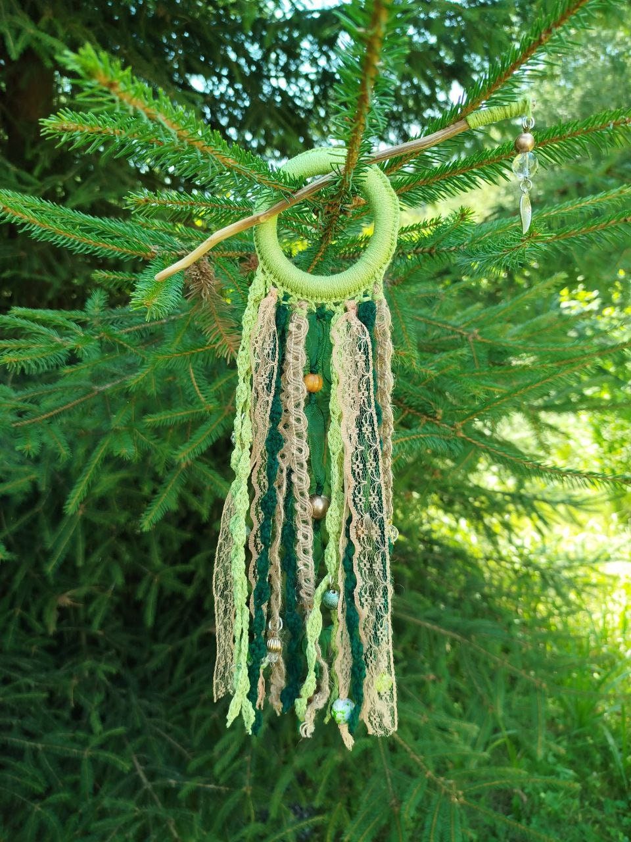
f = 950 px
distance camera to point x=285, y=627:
0.539m
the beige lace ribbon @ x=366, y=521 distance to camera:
0.508m
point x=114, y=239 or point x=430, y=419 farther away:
point x=430, y=419
